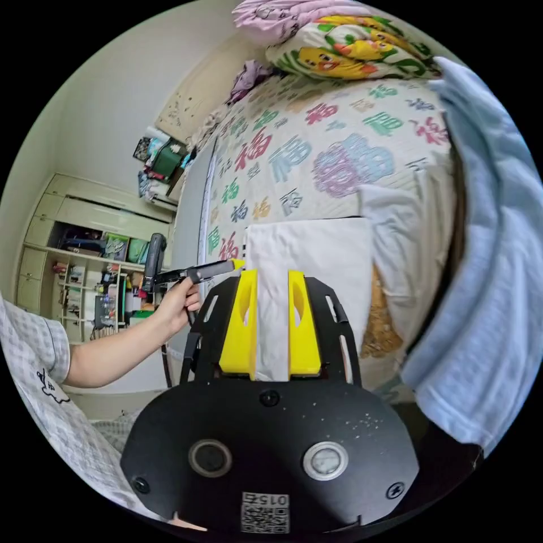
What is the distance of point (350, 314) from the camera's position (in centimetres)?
30.6

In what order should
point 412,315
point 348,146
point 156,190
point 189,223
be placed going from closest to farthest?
point 412,315
point 348,146
point 189,223
point 156,190

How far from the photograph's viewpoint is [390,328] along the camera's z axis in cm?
26.1

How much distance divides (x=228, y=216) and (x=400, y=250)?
2.240 ft

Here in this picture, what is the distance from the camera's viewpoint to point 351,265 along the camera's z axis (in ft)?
1.031

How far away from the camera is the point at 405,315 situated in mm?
242

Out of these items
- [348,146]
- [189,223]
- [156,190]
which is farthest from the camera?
[156,190]

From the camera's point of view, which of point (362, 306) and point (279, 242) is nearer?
point (362, 306)

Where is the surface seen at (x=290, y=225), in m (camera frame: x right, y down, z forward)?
(0.043, -0.137, 0.417)

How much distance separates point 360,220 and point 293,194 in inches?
9.62

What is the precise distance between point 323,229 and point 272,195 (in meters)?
0.273

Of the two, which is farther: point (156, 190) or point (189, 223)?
point (156, 190)

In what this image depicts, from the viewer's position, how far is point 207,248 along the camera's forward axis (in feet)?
2.625

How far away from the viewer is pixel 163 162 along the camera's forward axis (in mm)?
1752

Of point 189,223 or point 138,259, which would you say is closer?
point 189,223

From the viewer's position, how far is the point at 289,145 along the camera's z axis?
1.692 feet

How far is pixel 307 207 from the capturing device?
16.93 inches

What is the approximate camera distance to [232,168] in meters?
0.781

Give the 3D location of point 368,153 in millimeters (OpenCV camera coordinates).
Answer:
(267, -349, 324)

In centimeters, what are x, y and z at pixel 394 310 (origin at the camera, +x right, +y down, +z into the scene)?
(23.9, 6.8, 25.9)

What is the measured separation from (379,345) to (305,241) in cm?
29.0

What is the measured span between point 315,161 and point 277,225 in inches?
10.30

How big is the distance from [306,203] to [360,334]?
1.222 ft
